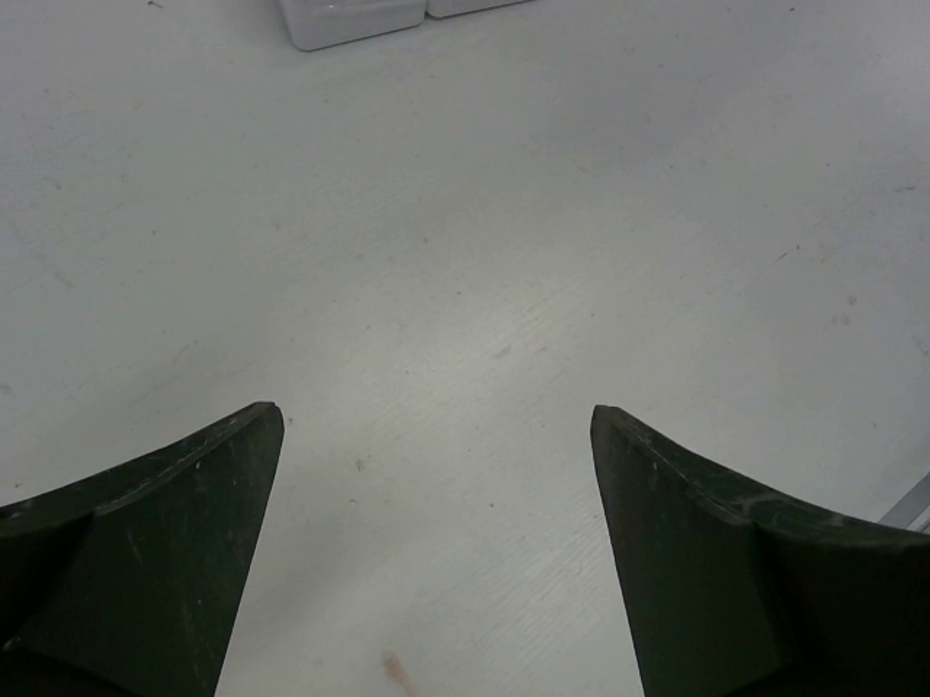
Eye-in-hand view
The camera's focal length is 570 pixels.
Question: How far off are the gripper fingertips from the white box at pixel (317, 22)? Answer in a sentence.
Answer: The Euclidean distance from the gripper fingertips to the white box at pixel (317, 22) is 313 mm.

